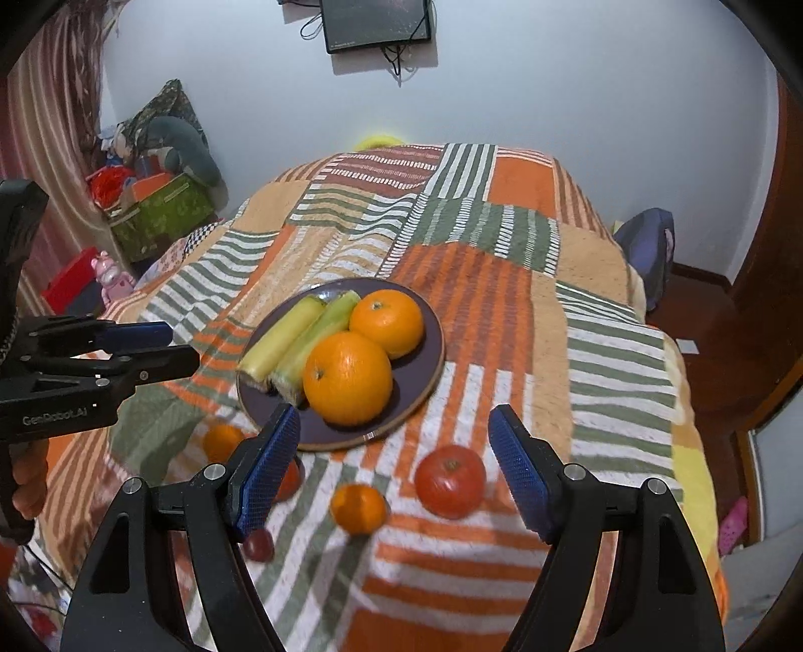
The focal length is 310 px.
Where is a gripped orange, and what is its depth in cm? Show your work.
Location: (389, 318)
Endpoints: (361, 300), (420, 341)
Apparent span = sqrt((420 - 361)^2 + (341 - 300)^2) = 72 px
Real span: about 6.0 cm
Depth = focal length * real span / apparent span = 310 * 6.0 / 72 = 25.8 cm
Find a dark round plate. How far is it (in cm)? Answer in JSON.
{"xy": [416, 372], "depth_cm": 24.7}
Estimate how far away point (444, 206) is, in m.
0.432
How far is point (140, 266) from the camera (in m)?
1.237
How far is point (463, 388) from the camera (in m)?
0.240
